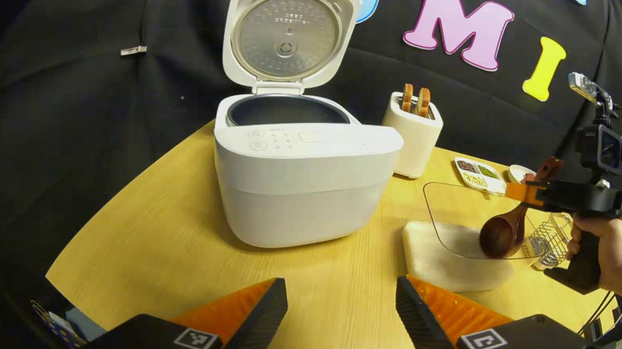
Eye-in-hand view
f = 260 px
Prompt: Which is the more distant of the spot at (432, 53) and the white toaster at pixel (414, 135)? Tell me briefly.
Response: The spot at (432, 53), I'd say.

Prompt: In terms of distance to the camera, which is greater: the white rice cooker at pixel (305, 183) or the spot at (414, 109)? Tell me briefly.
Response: The more distant is the spot at (414, 109).

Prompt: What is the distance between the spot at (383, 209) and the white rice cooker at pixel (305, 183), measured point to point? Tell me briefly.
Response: roughly 10.0 in

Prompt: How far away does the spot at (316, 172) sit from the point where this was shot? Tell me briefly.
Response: The spot at (316, 172) sits about 10.2 in away.

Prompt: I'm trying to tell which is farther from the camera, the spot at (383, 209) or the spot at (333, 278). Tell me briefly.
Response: The spot at (383, 209) is farther.

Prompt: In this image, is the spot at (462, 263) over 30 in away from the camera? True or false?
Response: false

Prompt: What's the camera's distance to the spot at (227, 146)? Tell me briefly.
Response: Roughly 9.4 in.

